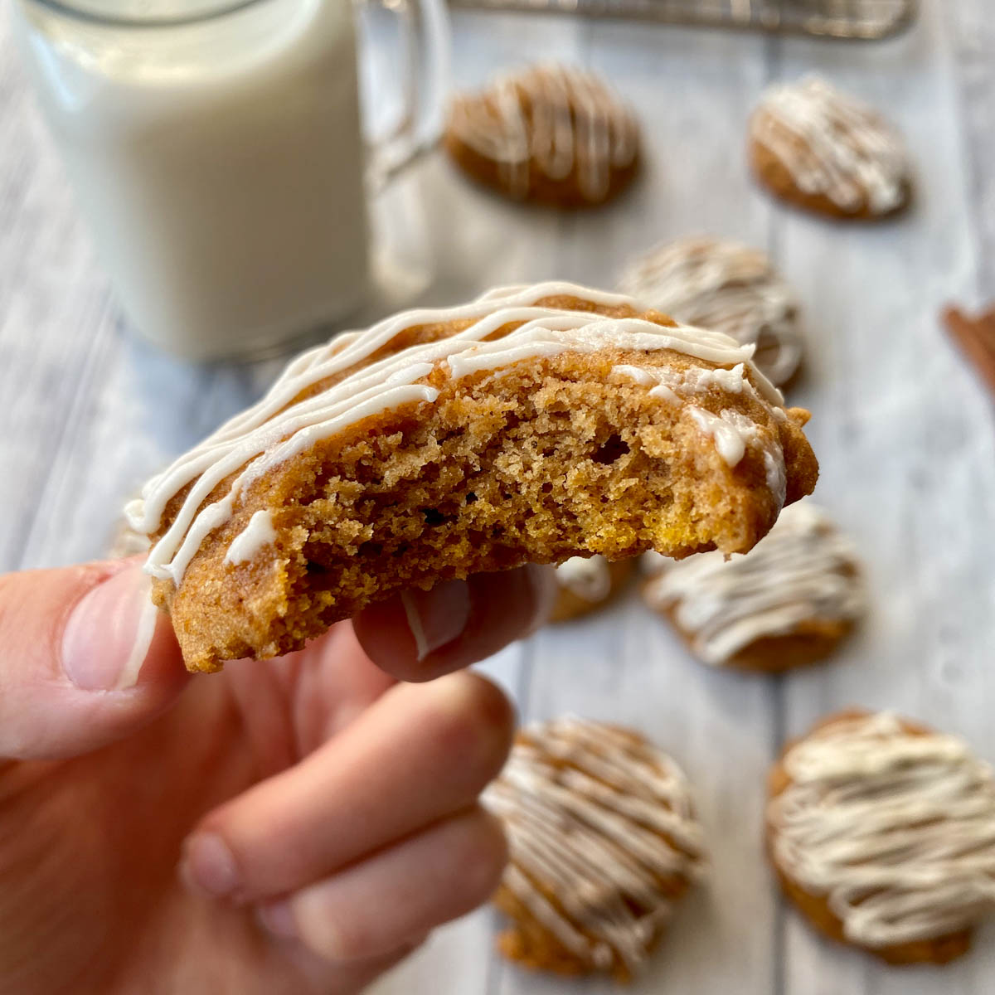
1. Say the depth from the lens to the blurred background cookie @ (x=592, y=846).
Around 0.368 m.
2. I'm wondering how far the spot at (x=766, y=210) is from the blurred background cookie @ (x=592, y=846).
Around 0.211 m.
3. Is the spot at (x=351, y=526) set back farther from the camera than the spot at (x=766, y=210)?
Nope.
